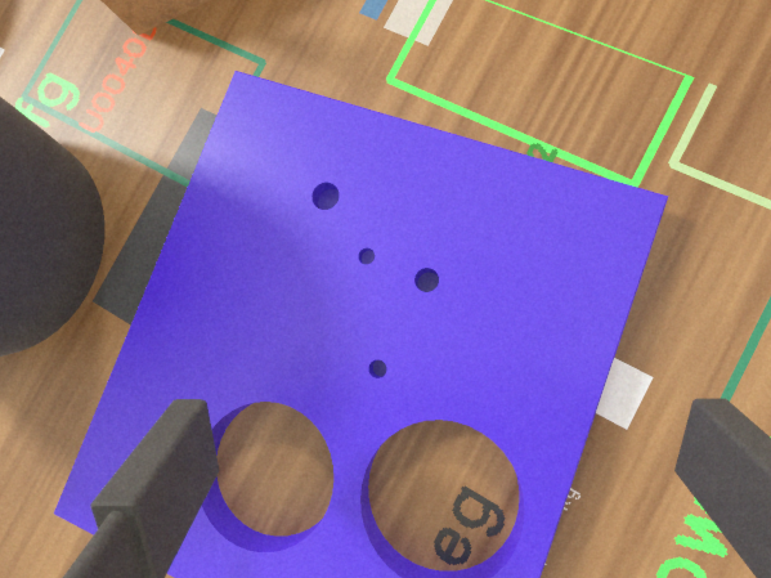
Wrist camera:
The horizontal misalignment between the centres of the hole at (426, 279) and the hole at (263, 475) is 7 cm.
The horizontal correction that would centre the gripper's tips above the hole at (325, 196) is 7 cm.
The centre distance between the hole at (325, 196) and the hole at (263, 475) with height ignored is 8 cm.
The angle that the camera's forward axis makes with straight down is 12 degrees.
